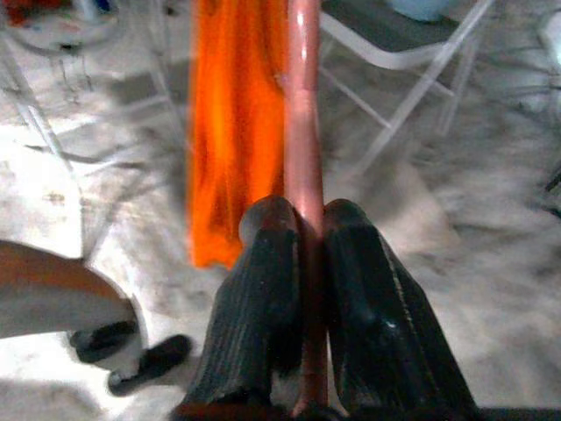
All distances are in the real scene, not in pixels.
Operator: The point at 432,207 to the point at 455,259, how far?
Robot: About 17.7 centimeters
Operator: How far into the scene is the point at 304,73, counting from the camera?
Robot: About 10.3 centimeters
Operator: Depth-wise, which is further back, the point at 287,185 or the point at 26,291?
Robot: The point at 26,291
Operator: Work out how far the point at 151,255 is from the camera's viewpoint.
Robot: About 92.1 centimeters
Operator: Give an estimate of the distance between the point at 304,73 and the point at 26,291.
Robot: About 38.3 centimeters
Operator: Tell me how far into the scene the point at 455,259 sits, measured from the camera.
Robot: About 95.1 centimeters
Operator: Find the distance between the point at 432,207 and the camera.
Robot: About 106.0 centimeters
